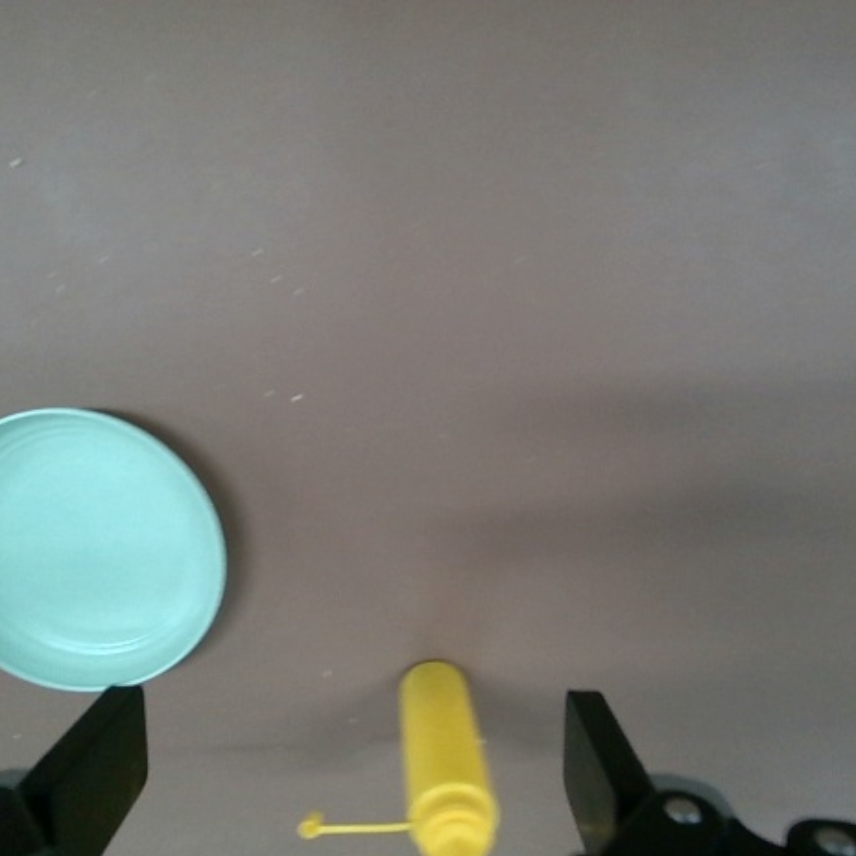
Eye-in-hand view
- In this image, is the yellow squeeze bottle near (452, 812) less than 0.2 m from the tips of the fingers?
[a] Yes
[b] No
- b
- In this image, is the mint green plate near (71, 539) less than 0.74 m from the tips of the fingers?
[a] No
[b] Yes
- b
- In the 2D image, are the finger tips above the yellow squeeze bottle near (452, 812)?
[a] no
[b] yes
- b
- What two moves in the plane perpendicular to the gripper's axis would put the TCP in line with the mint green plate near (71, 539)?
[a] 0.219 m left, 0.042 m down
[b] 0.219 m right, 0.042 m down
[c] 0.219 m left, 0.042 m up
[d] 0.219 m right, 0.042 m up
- a
